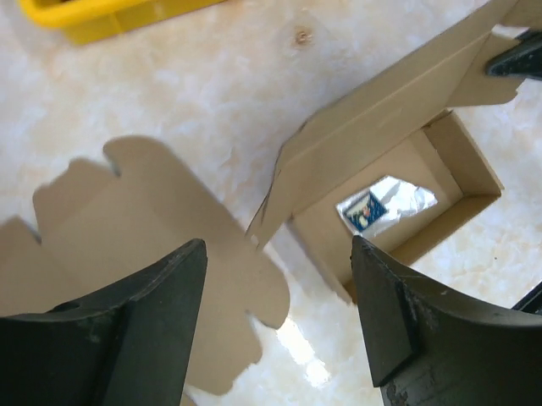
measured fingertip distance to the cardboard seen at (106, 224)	228 mm
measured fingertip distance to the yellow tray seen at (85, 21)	287 mm
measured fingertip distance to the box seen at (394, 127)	164 mm
